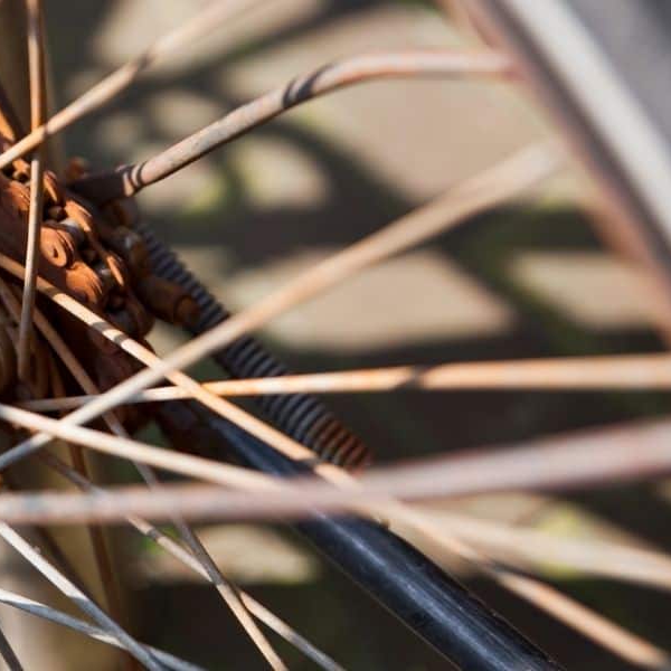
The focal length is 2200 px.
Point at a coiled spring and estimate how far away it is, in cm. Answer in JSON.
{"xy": [258, 365], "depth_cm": 68.7}
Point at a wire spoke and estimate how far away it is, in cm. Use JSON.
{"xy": [274, 306], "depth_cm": 50.9}
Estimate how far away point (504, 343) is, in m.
0.920
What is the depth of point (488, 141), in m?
0.943
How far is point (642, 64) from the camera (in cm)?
42.0
